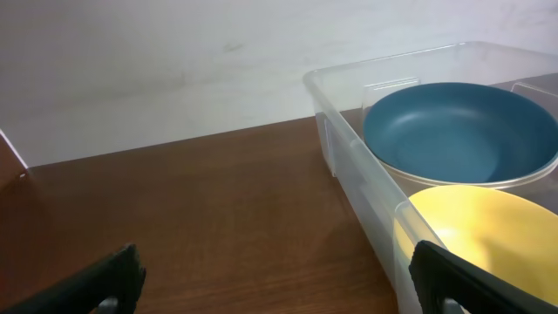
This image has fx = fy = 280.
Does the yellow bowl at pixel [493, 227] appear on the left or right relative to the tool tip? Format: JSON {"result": "right"}
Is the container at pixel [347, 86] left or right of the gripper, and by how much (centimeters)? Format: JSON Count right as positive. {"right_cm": 10.4}
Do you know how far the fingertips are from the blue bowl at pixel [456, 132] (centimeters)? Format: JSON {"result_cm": 39.1}
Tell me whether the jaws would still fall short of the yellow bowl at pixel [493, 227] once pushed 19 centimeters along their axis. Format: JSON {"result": false}
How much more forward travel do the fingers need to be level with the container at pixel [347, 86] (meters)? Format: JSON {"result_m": 0.373}
